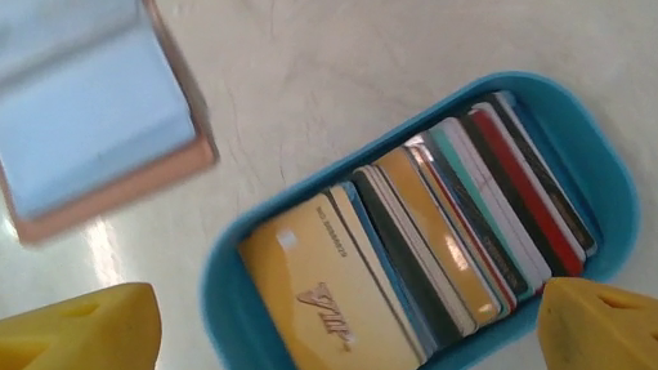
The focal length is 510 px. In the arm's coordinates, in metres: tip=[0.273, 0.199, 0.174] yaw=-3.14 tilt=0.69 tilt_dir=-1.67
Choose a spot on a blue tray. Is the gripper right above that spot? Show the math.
Blue tray: at (249, 344)
Spot straight below the gripper: (323, 268)
Gap right in the picture ≈ -0.033 m
Gap up in the picture ≈ -0.033 m
Picture right, in the arm's axes = (cos(yaw), sin(yaw)) = (cos(-3.14), sin(-3.14)) = (-1.000, -0.002)
Picture up, in the arm's axes = (-sin(yaw), cos(yaw)) = (0.002, -1.000)
Move = gap right · picture right + gap up · picture up = -0.033 · (-1.000, -0.002) + (-0.033) · (0.002, -1.000) = (0.033, 0.033) m
Target = tip + move = (0.273, 0.199) + (0.033, 0.033) = (0.306, 0.232) m
Distance to move = √(0.033² + 0.033²) = 0.047 m
Lined up (within 0.02 m)? 0.047 ≥ 0.02, so no
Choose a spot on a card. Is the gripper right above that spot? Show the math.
Card: at (340, 330)
Spot straight below the gripper: (323, 268)
Gap right in the picture ≈ 0.008 m
Gap up in the picture ≈ -0.027 m
Picture right, in the arm's axes = (cos(yaw), sin(yaw)) = (cos(-3.14), sin(-3.14)) = (-1.000, -0.002)
Picture up, in the arm's axes = (-sin(yaw), cos(yaw)) = (0.002, -1.000)
Move = gap right · picture right + gap up · picture up = 0.008 · (-1.000, -0.002) + (-0.027) · (0.002, -1.000) = (-0.008, 0.027) m
Target = tip + move = (0.273, 0.199) + (-0.008, 0.027) = (0.265, 0.226) m
Distance to move = √((-0.008)² + 0.027²) = 0.028 m
Lined up (within 0.02 m)? 0.028 ≥ 0.02, so no
